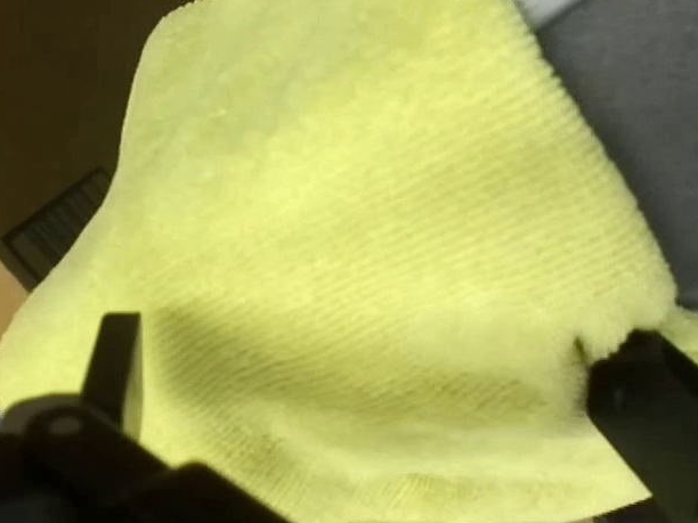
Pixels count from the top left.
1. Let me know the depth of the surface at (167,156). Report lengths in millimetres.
167 millimetres
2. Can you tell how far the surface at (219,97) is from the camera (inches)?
6.5 inches
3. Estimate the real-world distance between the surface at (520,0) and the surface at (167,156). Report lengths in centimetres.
7.5 centimetres
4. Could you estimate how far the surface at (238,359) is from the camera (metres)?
0.165 metres
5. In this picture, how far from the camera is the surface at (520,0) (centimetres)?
12.8 centimetres
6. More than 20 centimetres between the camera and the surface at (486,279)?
no
